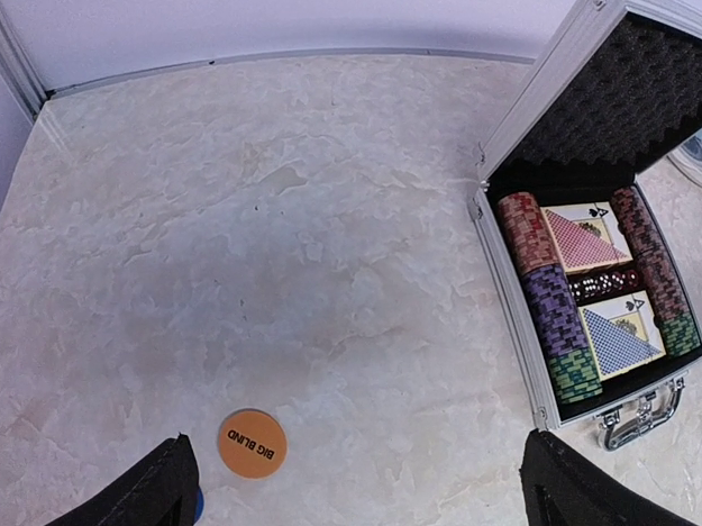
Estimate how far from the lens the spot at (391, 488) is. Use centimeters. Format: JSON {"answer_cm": 24.6}
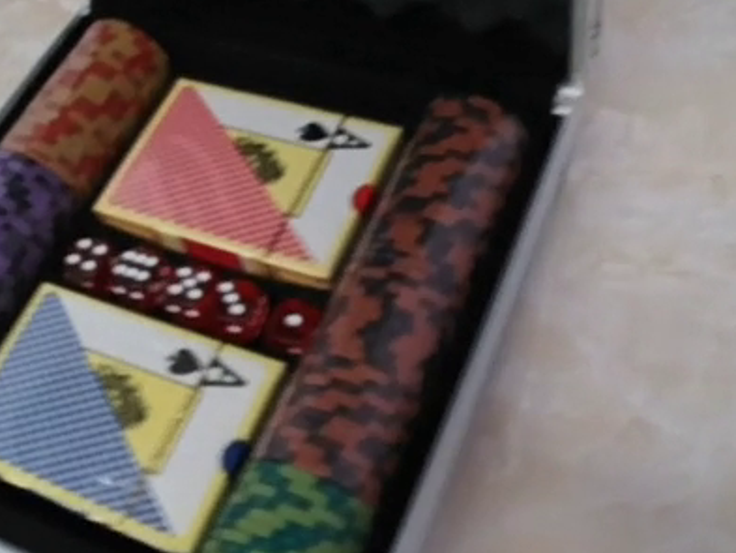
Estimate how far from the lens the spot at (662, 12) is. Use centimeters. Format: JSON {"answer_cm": 38.8}
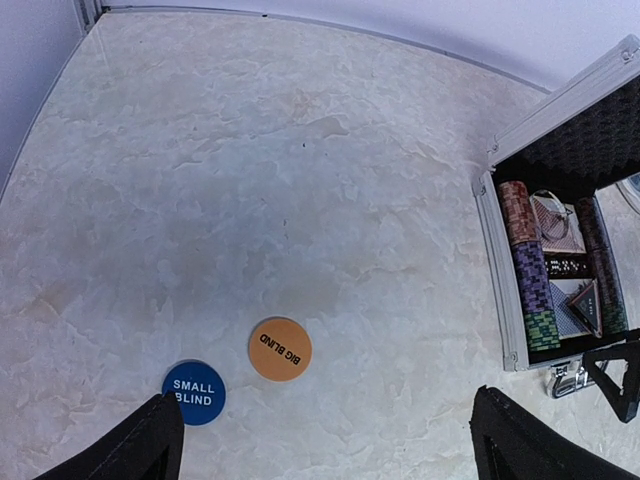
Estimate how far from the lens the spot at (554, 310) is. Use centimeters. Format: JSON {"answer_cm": 30.3}
